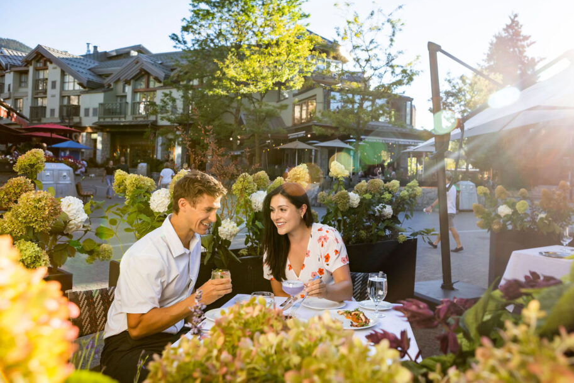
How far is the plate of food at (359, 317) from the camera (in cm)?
211.5
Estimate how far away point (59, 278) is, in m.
2.689
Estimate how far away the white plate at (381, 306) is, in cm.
245.1
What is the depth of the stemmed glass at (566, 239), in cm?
439.5
